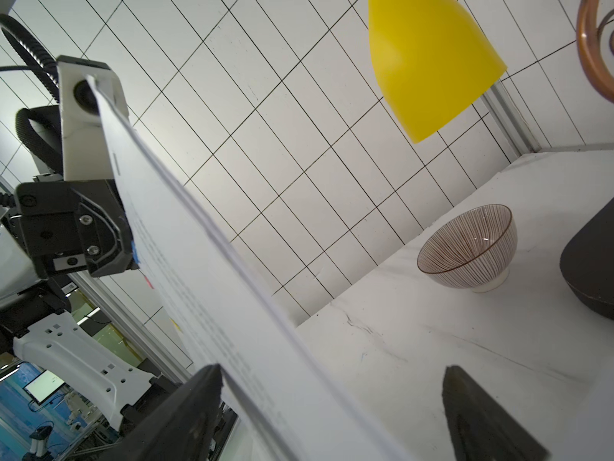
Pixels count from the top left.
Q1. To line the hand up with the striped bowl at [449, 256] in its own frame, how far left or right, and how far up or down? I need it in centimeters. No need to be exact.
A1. The gripper should go 16 cm right and 10 cm down.

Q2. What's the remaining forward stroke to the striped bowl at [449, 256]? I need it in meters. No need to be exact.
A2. The striped bowl at [449, 256] is 0.24 m ahead.

